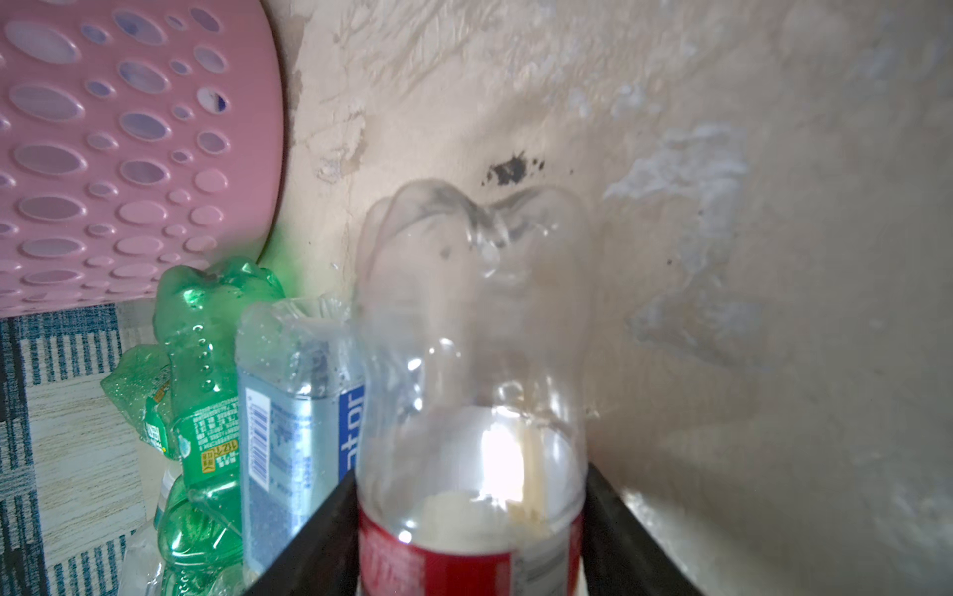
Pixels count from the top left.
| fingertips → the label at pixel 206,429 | 5.4in |
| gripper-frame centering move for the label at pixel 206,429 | 4.8in left, 1.4in down |
